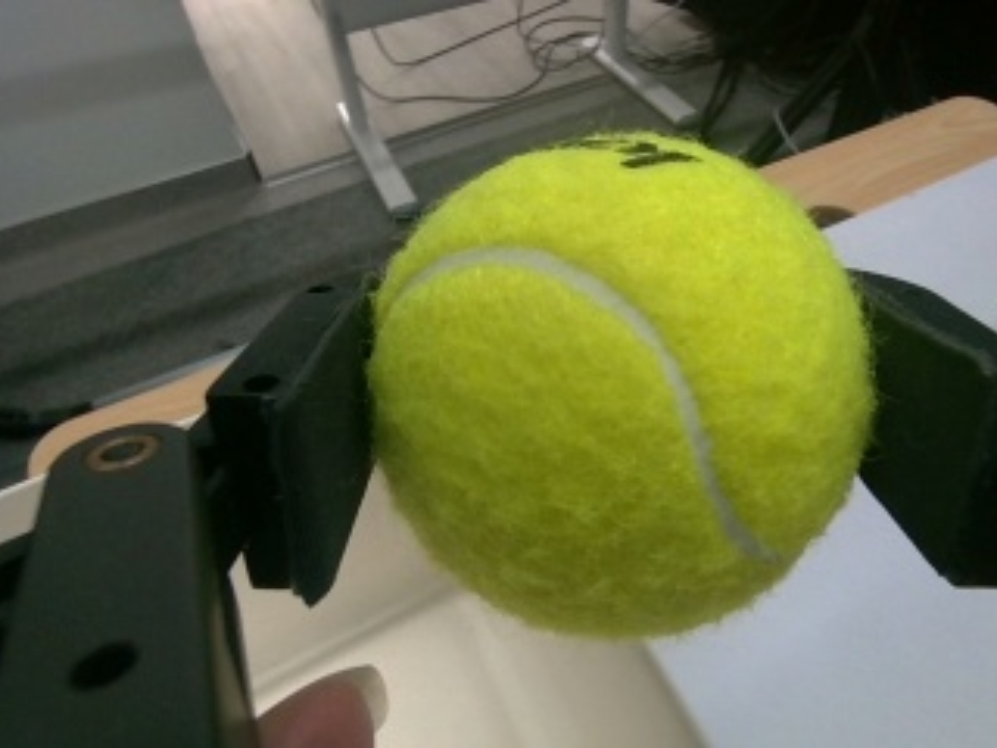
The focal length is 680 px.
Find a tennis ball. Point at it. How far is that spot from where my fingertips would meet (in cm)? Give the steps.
Where the fingertips would meet: at (593, 344), depth ≈ 10.8 cm
Tennis ball: at (621, 366), depth ≈ 7.7 cm
Ahead = object depth − fingertip depth = 7.7 − 10.8 = -3.1 cm
Right of the fingertips ≈ 0.2 cm
Down from the fingertips ≈ 0.4 cm
Distance = √(ahead² + right² + down²) = √((-3.1)² + 0.2² + 0.4²) = 3.1 cm
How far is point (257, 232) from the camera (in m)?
1.57
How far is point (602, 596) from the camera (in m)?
0.09
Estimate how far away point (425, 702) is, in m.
0.28
